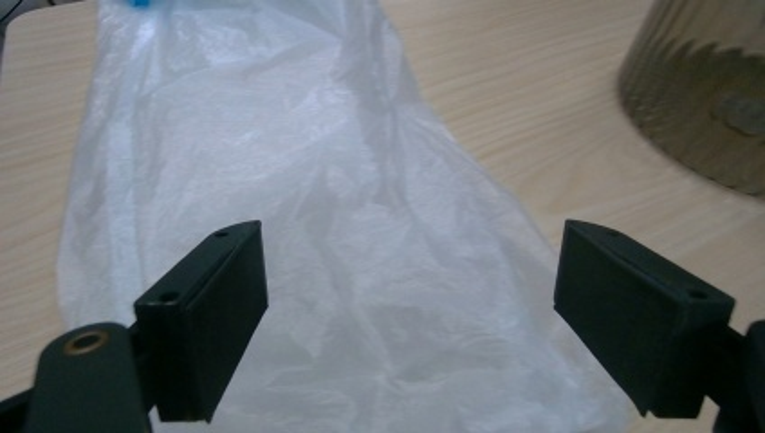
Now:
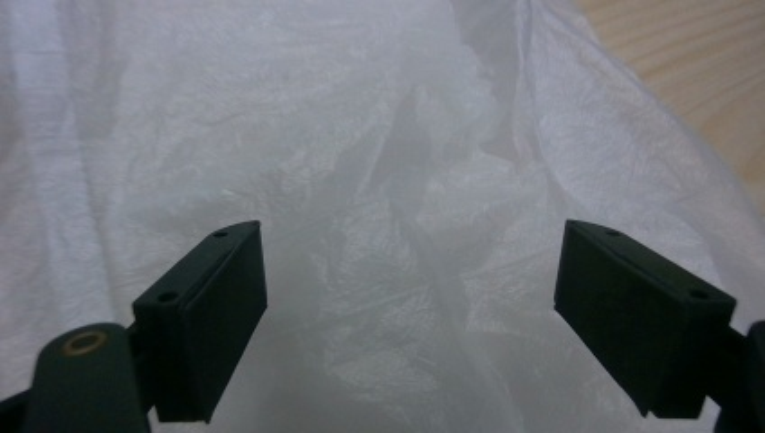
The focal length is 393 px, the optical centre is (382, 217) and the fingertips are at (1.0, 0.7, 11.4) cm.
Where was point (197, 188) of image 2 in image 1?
[200, 226]
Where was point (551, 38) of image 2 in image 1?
[412, 138]
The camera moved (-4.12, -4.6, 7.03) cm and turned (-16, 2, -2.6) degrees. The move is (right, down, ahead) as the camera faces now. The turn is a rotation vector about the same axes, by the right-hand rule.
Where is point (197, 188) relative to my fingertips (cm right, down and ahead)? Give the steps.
Match in image 1: (200, 226)
Lens distortion: small
Without the rotation = (200, 226) rotated by (16, -2, 2.6) degrees = (178, 104)
Shift in y = 104 − 188 = -84 px
Pixels from centre = 104 − 217 = -113 px
Depth = (focal length × move down − pixels from centre × move ahead) / shift = (393 × (-4.6) − (-113) × 7.03) / (-84) = (-1807.8 − (-794.39)) / (-84) = -1013.41 / (-84) = 12.1 cm
Right of the camera = (x − centre x) × depth / focal length = (197 − 382) × 12.1 / 393 = -5.7 cm
Down from the camera = (y − centre y) × depth / focal length = (188 − 217) × 12.1 / 393 = -0.9 cm
From the fingertips = (right, down, depth) − fingertips = (-5.7, -0.9, 12.1) − (1.0, 0.7, 11.4) = (-6.7, -1.6, 0.7) cm
Is that point where the fingertips would close? no
